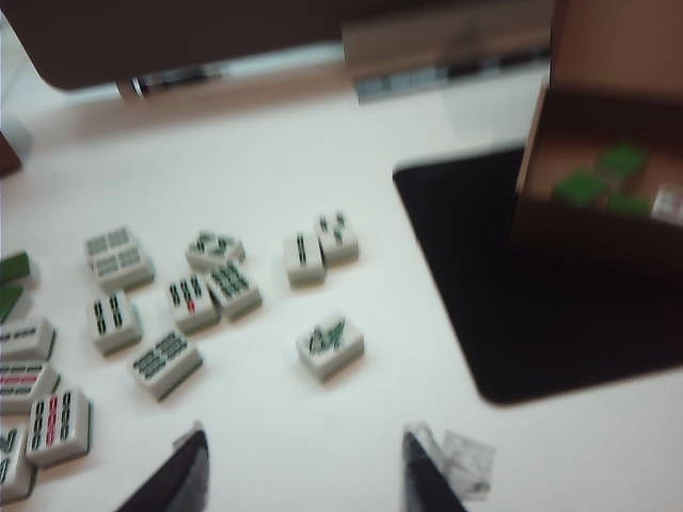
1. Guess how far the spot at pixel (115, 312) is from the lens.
399 millimetres.
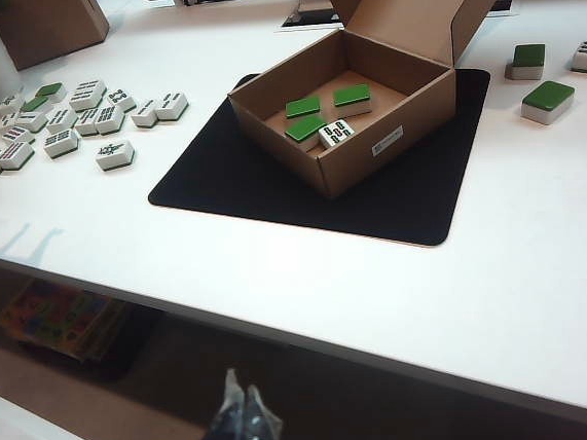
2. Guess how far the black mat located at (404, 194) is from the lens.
478 millimetres.
